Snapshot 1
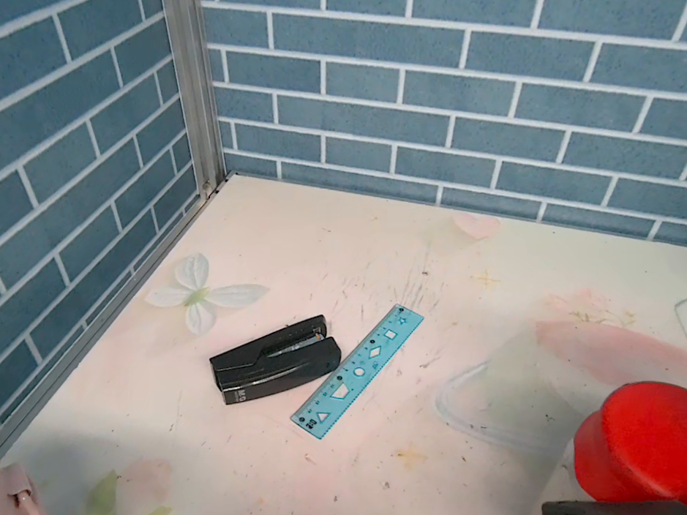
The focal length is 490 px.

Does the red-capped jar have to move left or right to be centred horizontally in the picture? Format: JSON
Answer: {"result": "left"}
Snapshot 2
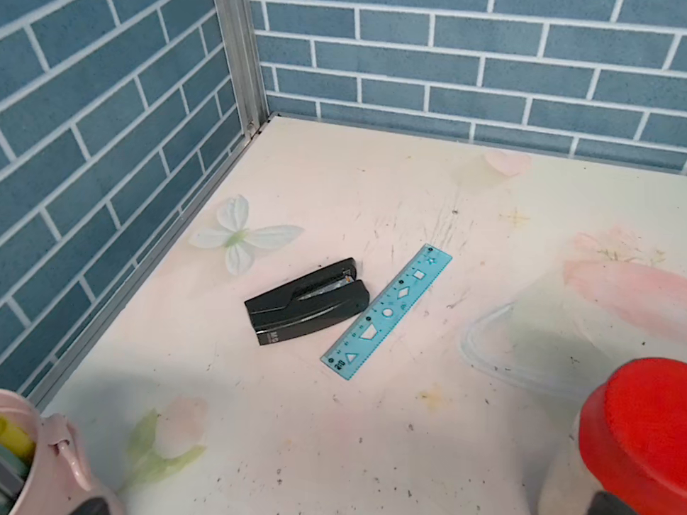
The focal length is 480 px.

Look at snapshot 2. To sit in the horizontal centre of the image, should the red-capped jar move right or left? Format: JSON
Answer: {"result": "left"}
